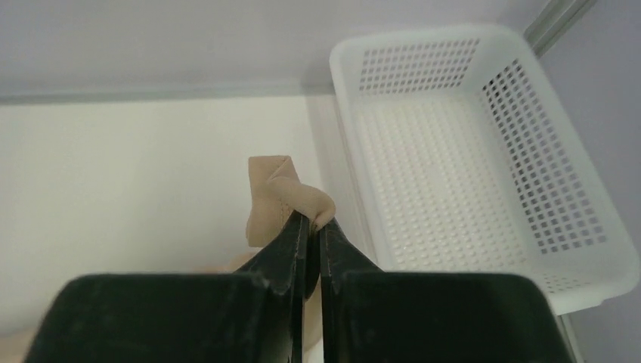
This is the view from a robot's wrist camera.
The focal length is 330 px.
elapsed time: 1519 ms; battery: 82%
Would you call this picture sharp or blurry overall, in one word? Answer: Blurry
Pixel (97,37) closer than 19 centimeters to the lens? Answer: no
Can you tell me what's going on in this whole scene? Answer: A black gripper is pinching a piece of beige fabric above a white surface. An empty white basket with slotted sides sits to the right. Plain greyish areas border the surface at the back and on the right.
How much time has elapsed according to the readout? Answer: 1519 ms
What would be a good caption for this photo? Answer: A black robotic gripper holds a bunched piece of beige cloth beside an empty white basket.
